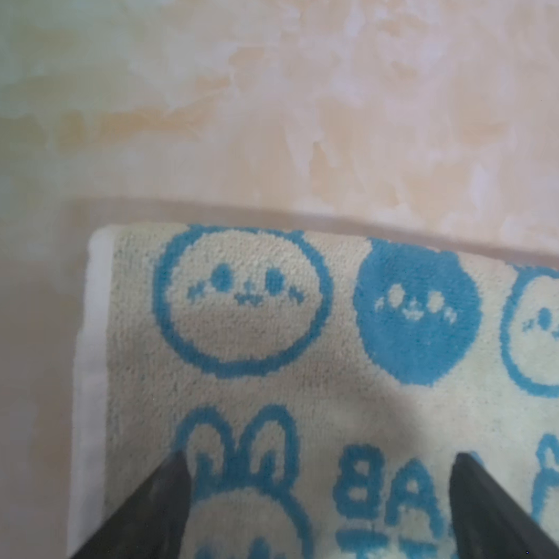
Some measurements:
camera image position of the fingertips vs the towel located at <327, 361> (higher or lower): lower
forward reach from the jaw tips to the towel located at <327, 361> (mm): 25
